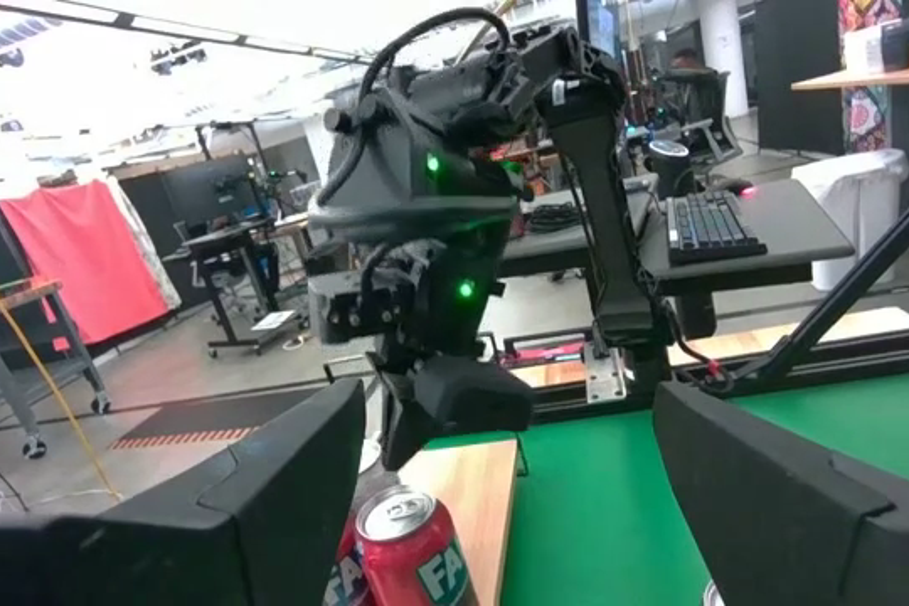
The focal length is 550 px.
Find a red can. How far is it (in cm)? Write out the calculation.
Pixel: (409, 544)
Endpoints: (363, 565), (457, 538)
Span in the image = √((457 - 363)² + (565 - 538)²) = 98 px
Real span ≈ 6.1 cm
Depth = focal length × real span / span in the image = 550 × 6.1 / 98 = 34.2 cm
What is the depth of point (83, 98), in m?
4.958
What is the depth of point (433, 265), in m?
0.326
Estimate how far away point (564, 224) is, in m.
1.144
